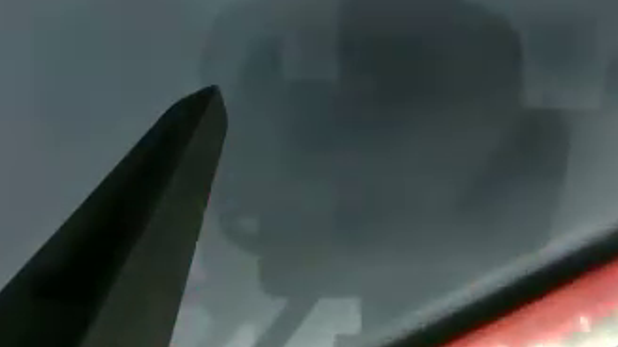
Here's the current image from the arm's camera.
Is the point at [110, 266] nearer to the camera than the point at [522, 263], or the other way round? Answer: the point at [110, 266]
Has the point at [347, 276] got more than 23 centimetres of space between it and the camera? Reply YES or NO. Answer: NO
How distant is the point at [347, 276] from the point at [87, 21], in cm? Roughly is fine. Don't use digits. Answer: ten centimetres
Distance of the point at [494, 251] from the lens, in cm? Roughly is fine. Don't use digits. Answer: sixteen centimetres
